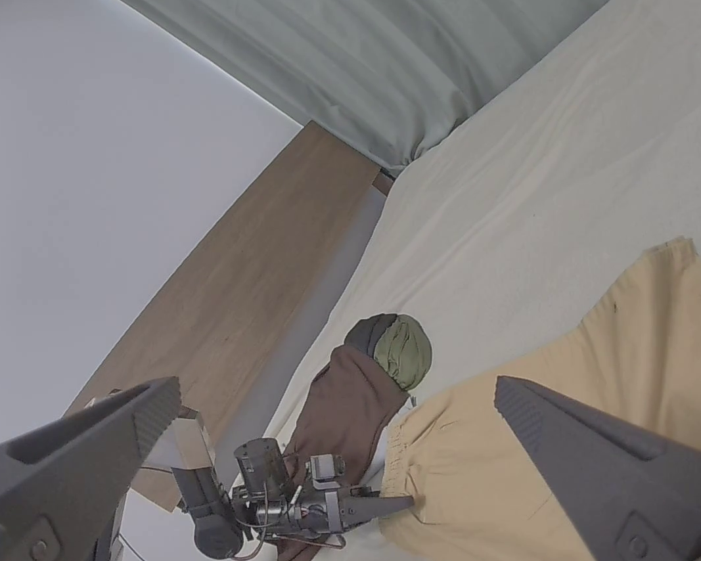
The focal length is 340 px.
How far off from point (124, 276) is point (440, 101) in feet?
4.107

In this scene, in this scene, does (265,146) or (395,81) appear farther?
(265,146)

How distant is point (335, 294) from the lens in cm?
122.4

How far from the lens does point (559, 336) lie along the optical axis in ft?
1.214

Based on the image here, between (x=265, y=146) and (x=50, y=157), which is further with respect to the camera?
(x=265, y=146)

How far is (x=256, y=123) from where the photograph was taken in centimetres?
134.4

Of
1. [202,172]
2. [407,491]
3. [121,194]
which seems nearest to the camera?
[407,491]

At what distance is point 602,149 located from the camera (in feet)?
1.457

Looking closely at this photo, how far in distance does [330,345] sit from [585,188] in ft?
2.343

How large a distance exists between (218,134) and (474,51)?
1.036 meters

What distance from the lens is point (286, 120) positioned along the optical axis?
1.421 metres

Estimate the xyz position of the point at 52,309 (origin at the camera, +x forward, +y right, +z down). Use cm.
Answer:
(82.5, -88.7, 12.7)

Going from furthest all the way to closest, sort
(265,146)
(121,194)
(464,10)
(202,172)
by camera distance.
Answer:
(265,146), (202,172), (121,194), (464,10)

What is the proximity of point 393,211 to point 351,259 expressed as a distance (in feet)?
0.791

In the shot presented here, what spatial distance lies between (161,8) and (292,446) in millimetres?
1792

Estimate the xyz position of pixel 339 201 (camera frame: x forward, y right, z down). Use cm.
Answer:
(135.0, -4.4, -31.5)

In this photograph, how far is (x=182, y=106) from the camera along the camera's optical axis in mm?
1198

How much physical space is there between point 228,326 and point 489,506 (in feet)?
2.952

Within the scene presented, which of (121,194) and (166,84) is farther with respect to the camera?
(166,84)

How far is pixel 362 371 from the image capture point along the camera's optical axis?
637mm

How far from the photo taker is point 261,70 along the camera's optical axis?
1.264m

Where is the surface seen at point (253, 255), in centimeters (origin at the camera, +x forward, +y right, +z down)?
(113.4, -33.1, -7.8)

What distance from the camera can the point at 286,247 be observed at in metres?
1.198
